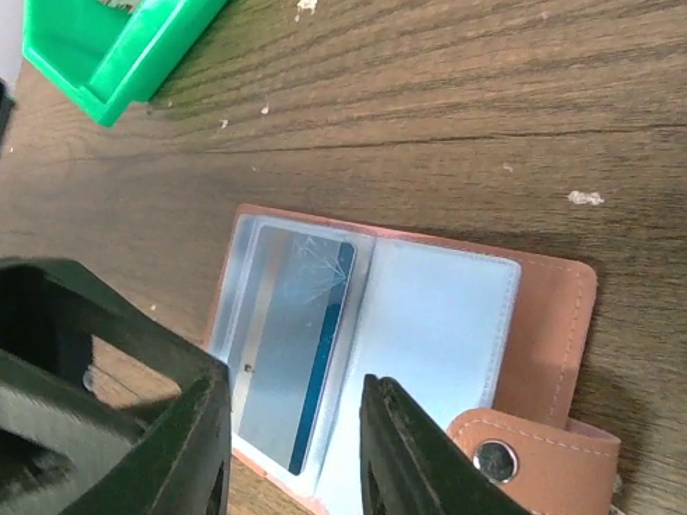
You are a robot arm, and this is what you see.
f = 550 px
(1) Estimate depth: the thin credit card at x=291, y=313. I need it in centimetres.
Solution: 21.3 cm
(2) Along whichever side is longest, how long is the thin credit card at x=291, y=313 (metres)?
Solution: 0.085 m
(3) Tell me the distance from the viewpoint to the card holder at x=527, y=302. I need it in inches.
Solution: 6.1 in
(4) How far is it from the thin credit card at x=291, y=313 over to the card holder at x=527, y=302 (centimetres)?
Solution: 8.9 cm
